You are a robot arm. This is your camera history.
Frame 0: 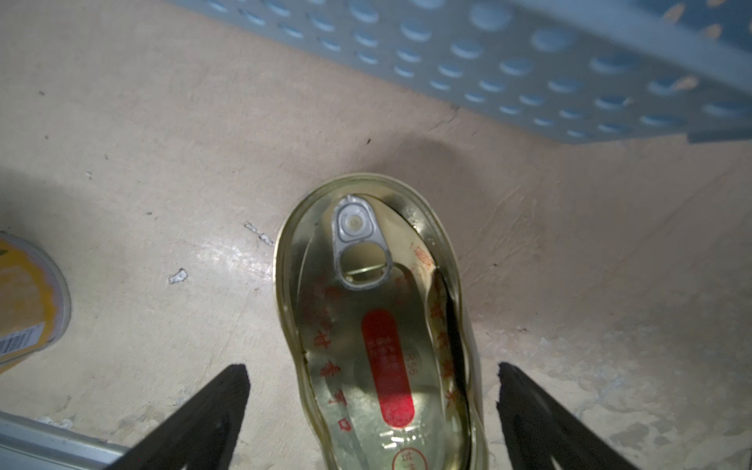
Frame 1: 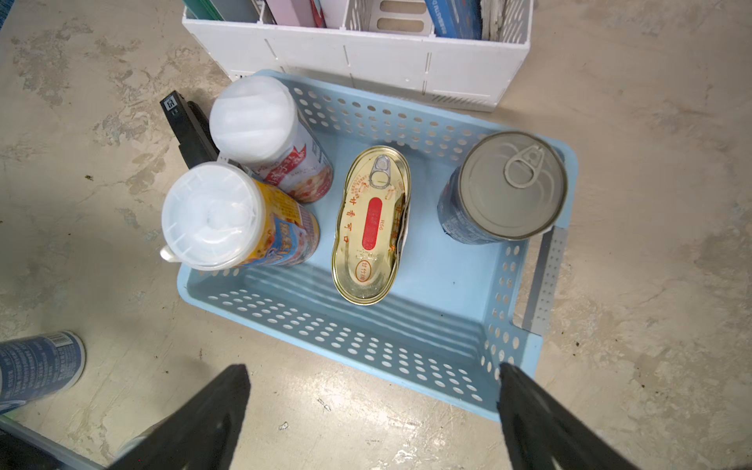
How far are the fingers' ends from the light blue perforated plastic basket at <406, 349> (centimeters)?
19.0 cm
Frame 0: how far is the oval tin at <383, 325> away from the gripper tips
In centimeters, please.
1.9 cm
